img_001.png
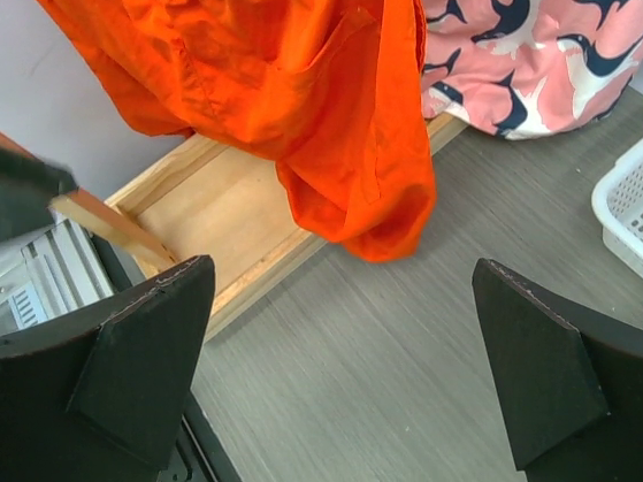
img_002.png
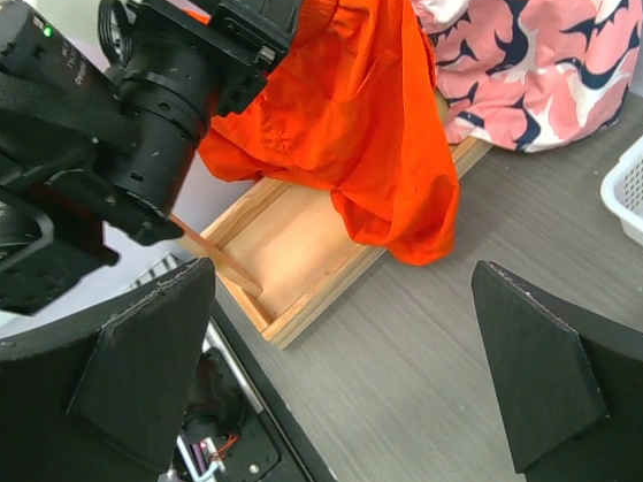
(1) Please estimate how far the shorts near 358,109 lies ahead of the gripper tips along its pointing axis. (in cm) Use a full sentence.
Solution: Along where the gripper points, the separation between its tips and the shorts near 358,109 is 25.8cm.
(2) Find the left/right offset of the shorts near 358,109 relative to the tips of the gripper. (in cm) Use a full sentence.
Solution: The lateral move that lines the hand up with the shorts near 358,109 is 1.0cm right.
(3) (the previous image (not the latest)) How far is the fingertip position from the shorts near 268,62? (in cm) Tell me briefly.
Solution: Straight-line range from the fingertips to the shorts near 268,62: 25.3cm.
